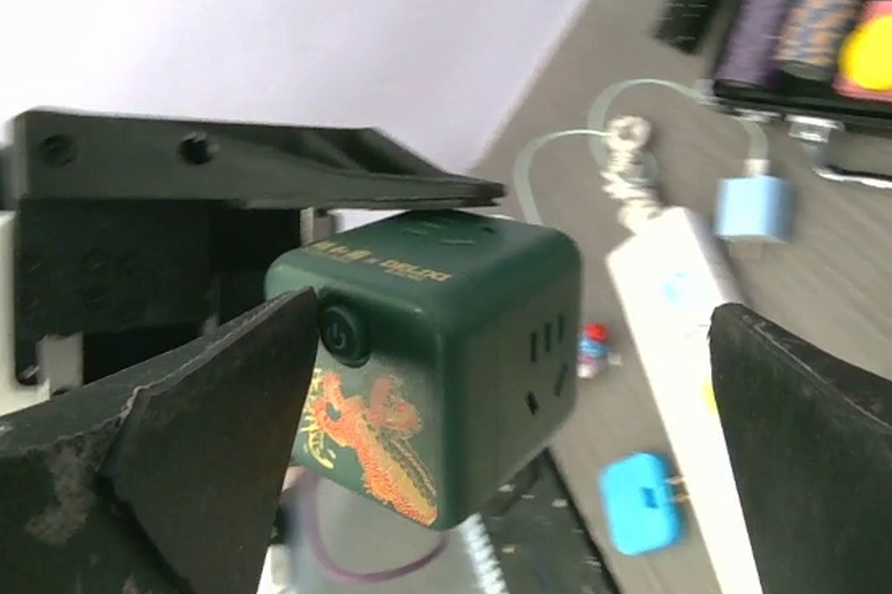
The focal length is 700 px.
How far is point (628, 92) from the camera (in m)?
0.643
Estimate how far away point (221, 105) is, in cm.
71.2
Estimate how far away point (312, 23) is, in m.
0.695
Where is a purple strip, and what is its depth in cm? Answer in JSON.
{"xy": [746, 63], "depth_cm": 49.2}
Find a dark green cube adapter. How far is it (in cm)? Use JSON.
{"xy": [447, 286], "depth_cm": 14.2}
